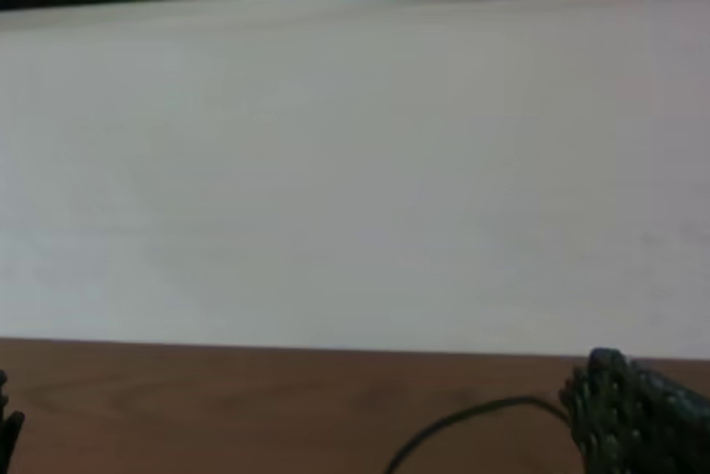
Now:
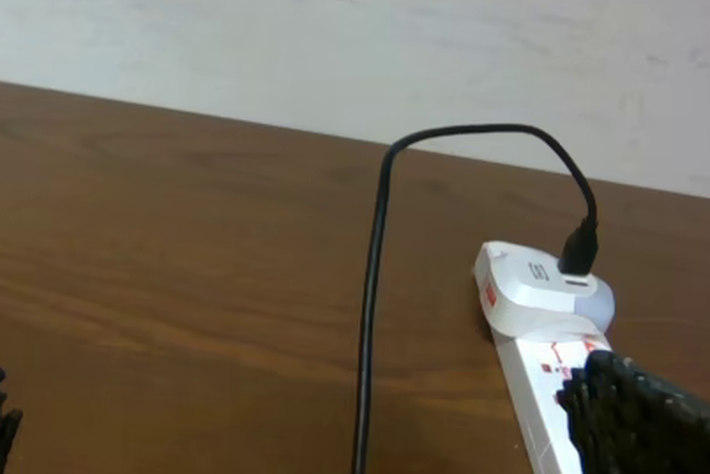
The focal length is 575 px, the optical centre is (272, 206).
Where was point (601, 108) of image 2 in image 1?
[612, 288]
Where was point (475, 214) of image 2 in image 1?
[508, 430]
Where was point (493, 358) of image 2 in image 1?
out of view
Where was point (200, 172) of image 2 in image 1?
[228, 421]
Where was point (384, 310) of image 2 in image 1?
out of view
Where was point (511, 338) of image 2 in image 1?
out of view
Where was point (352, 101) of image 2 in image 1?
[367, 316]
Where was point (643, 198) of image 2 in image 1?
[681, 377]
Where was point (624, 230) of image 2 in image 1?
hidden
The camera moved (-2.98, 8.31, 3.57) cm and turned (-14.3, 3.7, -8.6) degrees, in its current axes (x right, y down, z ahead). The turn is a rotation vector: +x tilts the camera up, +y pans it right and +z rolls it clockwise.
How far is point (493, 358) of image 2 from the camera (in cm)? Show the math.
Same point in image 1: out of view, so can't triangulate
Depth ~ 35.1 cm
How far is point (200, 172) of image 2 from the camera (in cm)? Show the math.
Same point in image 1: (228, 421)
Lens distortion: small
Corrected for the turn = (228, 421) rotated by (14.3, -3.7, 8.6) degrees = (174, 259)
Disparity in y = 259 - 172 = 87 px
Pixels from centre = 259 - 206 = 53 px
Depth = (focal length * move down - pixels from centre * move ahead) / disparity = (575 * 8.31 - 53 * 3.57) / 87 = (4778.25 - 189.21) / 87 = 4589.04 / 87 = 52.7 cm
